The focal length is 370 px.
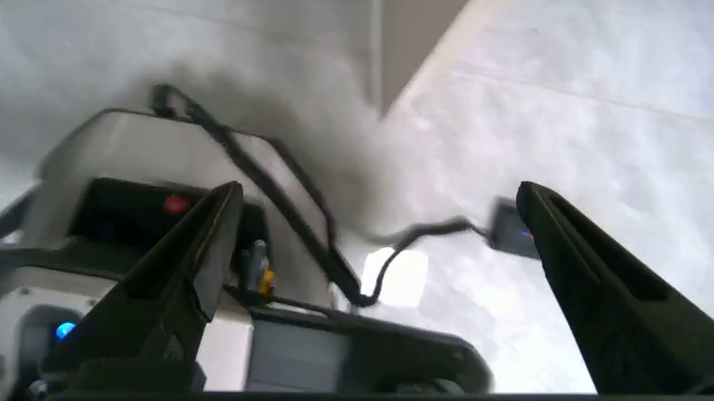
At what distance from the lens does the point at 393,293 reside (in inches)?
31.94

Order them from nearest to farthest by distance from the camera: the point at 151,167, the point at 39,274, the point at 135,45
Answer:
the point at 39,274 → the point at 151,167 → the point at 135,45

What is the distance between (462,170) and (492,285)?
0.867 ft

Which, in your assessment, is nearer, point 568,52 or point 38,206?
point 38,206

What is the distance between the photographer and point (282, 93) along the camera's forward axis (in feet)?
2.527

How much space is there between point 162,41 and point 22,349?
2.077 feet

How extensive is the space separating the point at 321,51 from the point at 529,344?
79.1 cm

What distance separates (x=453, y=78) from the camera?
778mm

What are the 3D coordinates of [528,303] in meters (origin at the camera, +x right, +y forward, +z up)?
(0.385, 0.816, -0.232)

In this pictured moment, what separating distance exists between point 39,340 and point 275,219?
0.287m

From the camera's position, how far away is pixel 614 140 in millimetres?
792

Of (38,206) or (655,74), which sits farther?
(655,74)

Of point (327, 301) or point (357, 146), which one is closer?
point (327, 301)

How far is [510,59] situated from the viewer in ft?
2.548

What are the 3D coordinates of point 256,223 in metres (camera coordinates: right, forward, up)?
(-0.147, 0.543, -0.035)

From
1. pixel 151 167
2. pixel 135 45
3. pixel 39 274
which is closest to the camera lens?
pixel 39 274

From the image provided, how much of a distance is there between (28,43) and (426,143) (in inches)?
33.34

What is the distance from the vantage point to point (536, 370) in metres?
0.832

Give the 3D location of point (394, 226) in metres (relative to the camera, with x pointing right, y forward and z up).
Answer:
(0.084, 0.798, -0.059)

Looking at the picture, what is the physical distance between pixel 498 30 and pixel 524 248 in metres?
0.464

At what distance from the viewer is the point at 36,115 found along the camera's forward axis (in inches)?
29.85

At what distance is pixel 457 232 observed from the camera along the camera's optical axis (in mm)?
801

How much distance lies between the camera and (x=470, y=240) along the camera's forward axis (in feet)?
2.631
